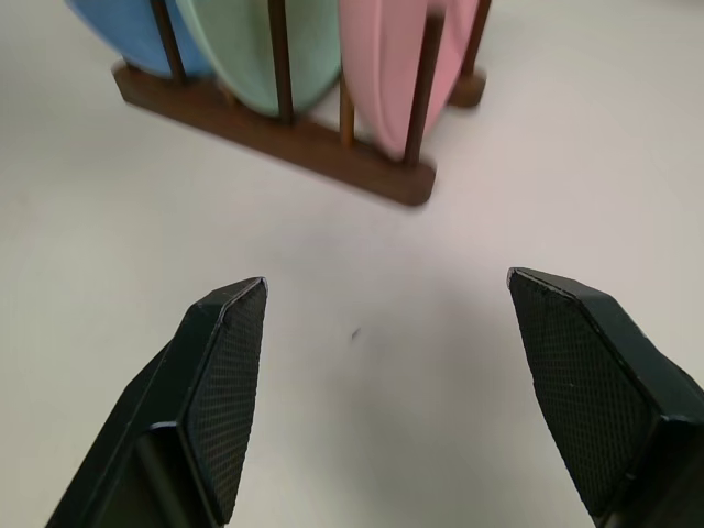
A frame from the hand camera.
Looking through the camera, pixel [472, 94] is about 0.283 m away.
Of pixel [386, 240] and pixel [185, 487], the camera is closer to pixel [185, 487].
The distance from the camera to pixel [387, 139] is 0.205 m.
